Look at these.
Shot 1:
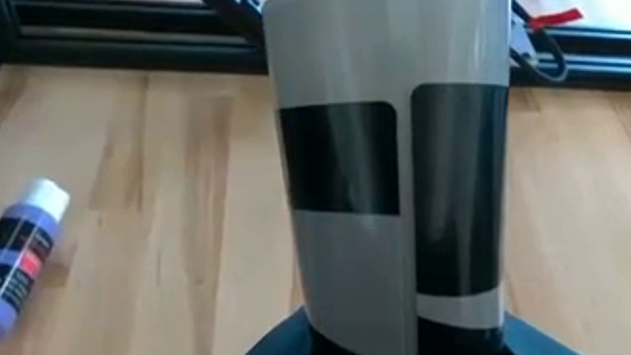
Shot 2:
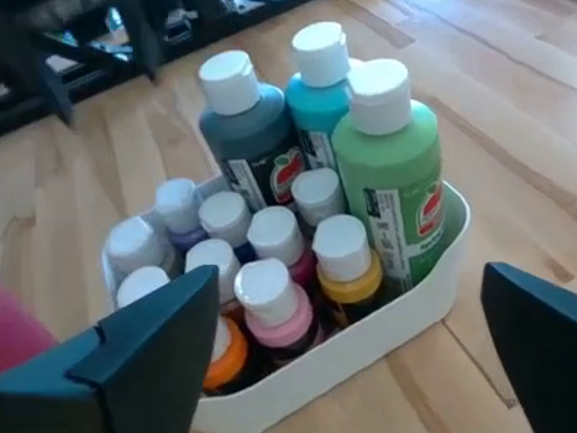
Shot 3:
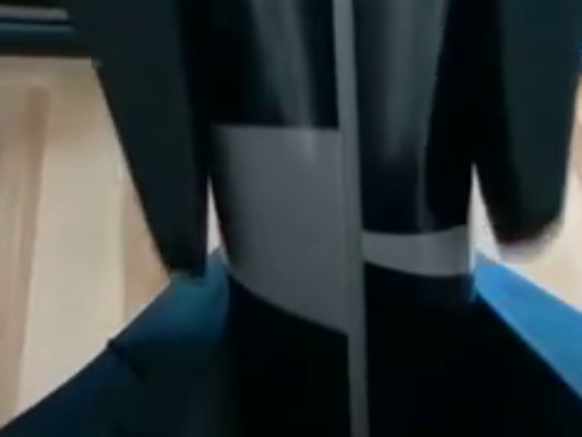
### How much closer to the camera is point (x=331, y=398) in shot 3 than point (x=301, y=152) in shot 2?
193 millimetres

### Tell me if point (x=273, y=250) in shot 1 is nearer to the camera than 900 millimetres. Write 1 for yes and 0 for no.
1

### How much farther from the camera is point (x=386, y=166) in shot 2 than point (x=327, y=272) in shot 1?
126 millimetres

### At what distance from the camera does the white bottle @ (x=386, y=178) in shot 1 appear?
approximately 74 millimetres

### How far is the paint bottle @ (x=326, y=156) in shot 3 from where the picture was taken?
approximately 78 millimetres

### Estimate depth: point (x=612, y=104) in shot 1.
approximately 539 millimetres

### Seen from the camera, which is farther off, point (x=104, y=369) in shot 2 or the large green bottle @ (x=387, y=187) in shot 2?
the large green bottle @ (x=387, y=187) in shot 2

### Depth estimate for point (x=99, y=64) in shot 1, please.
approximately 523 millimetres

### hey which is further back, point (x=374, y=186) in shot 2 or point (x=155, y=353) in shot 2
point (x=374, y=186) in shot 2

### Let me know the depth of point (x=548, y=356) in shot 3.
approximately 75 millimetres

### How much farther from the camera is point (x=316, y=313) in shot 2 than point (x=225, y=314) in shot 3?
169 millimetres

